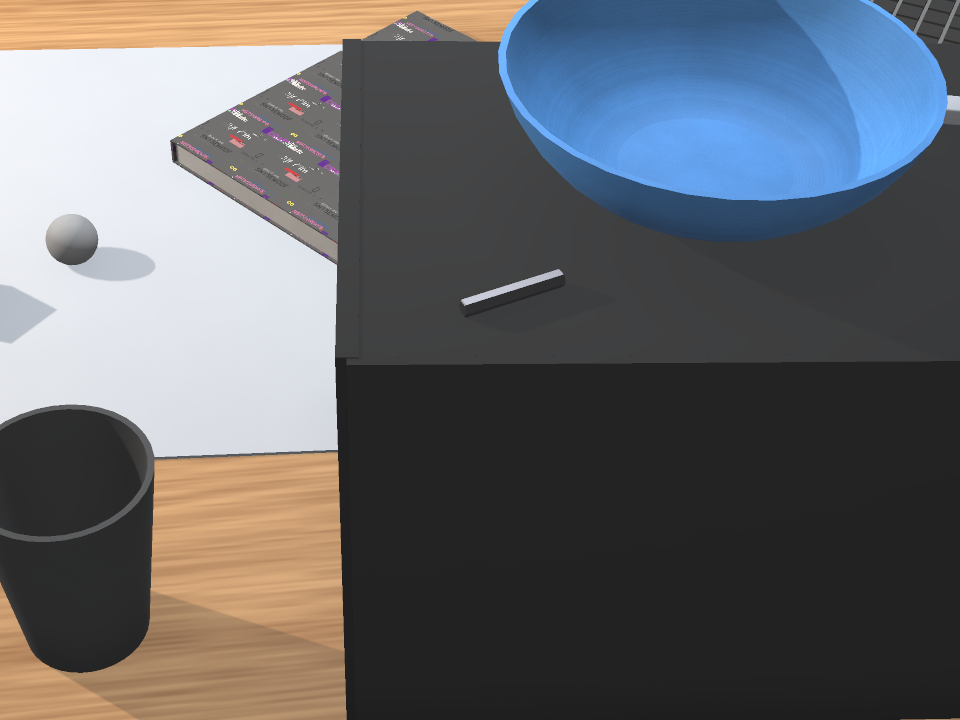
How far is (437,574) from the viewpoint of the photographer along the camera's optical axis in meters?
0.661

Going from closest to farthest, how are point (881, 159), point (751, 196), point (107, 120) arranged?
point (751, 196)
point (881, 159)
point (107, 120)

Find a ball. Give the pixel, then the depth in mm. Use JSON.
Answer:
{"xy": [71, 239], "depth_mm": 941}

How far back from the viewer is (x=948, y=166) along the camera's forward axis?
2.250 feet

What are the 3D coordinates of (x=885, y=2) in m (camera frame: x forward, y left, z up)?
(1.188, -0.292, 0.258)

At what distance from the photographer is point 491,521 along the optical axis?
0.641 meters

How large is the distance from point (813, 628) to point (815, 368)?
15.1 centimetres

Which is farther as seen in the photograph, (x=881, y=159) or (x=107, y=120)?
(x=107, y=120)

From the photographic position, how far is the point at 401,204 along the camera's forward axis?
2.143 feet

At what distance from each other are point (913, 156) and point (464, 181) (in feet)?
0.581

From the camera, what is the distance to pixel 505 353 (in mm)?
590

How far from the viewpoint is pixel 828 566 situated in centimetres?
66.9

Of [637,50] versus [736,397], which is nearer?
[736,397]

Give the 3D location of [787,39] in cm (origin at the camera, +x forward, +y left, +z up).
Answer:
(70.2, -13.1, 13.7)

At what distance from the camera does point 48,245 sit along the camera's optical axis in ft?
3.106

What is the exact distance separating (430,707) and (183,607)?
0.137 meters

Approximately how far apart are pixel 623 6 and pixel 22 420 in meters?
0.317

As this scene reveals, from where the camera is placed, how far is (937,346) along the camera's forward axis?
60.1cm
